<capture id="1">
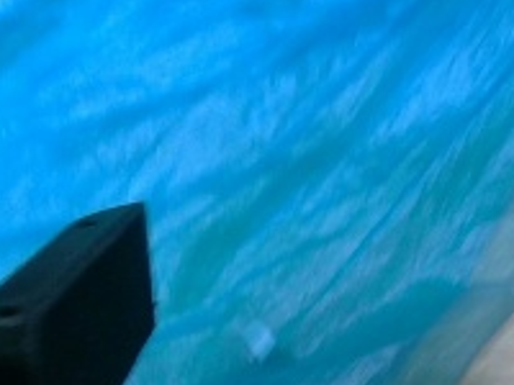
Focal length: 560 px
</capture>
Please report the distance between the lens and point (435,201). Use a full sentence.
Measured from the camera, point (435,201) is 5 inches away.
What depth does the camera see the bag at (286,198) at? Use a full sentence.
Seen from the camera, the bag at (286,198) lies at a depth of 5 inches.
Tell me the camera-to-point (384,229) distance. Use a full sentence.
From where the picture was taken, point (384,229) is about 5 inches away.
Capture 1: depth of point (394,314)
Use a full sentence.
Relative to the camera, point (394,314) sits at a depth of 4 inches.
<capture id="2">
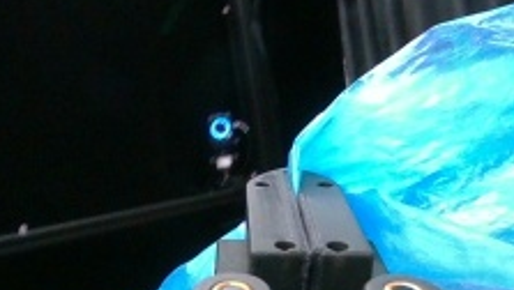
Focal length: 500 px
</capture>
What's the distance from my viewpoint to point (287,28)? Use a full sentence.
In camera coordinates, point (287,28) has a depth of 58 inches.
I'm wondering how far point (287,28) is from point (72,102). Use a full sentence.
Measured point to point, point (72,102) and point (287,28) are 25 inches apart.
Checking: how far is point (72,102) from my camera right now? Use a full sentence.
The camera is separated from point (72,102) by 47 inches.
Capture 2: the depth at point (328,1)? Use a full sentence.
The z-distance from the camera to point (328,1) is 58 inches.
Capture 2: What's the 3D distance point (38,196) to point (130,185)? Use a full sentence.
The 3D distance between point (38,196) and point (130,185) comes to 9 inches.
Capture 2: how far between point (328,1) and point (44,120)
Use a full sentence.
The Euclidean distance from point (328,1) to point (44,120) measures 33 inches.
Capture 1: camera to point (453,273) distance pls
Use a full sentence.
Point (453,273) has a depth from the camera of 4 inches.
